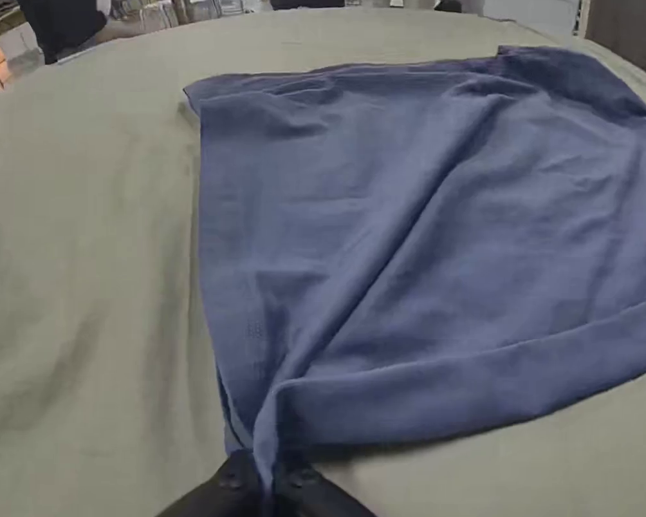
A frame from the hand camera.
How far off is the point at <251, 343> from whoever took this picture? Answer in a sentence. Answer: In camera coordinates, the point at <251, 343> has a depth of 14.8 centimetres.
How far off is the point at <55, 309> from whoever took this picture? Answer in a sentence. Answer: In camera coordinates, the point at <55, 309> has a depth of 16.9 centimetres.
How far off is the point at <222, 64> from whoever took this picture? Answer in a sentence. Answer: In camera coordinates, the point at <222, 64> has a depth of 48.6 centimetres.
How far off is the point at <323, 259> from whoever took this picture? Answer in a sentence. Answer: In camera coordinates, the point at <323, 259> has a depth of 18.7 centimetres.
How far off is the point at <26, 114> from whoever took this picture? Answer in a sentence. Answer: In camera coordinates, the point at <26, 114> has a depth of 46.1 centimetres.
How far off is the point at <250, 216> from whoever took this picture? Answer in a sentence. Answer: In camera coordinates, the point at <250, 216> has a depth of 21.3 centimetres.
